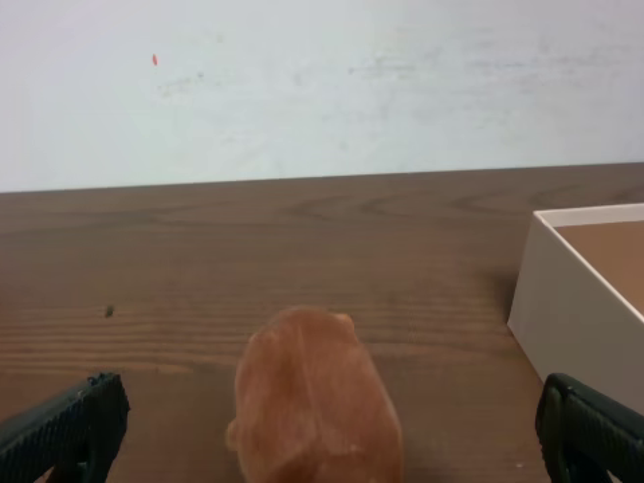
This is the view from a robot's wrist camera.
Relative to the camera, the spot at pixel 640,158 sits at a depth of 60.3 centimeters.
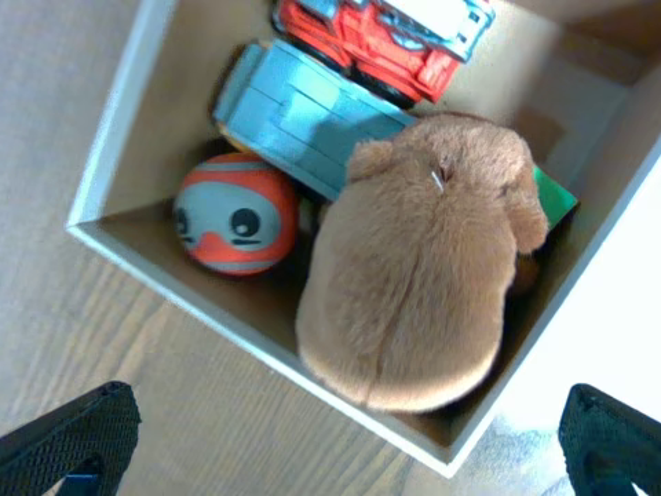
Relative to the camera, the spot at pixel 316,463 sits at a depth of 29.0 centimeters.
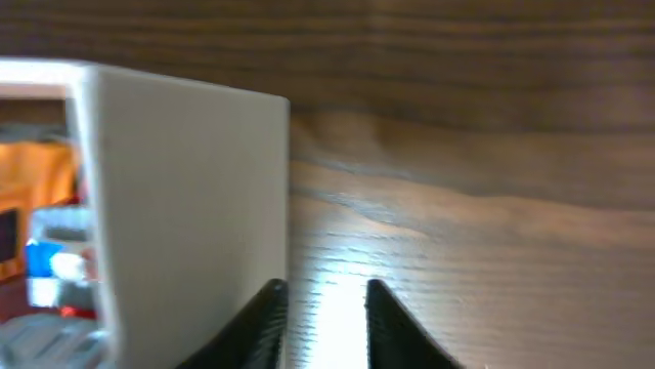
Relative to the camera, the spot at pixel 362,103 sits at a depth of 13.9 centimeters.
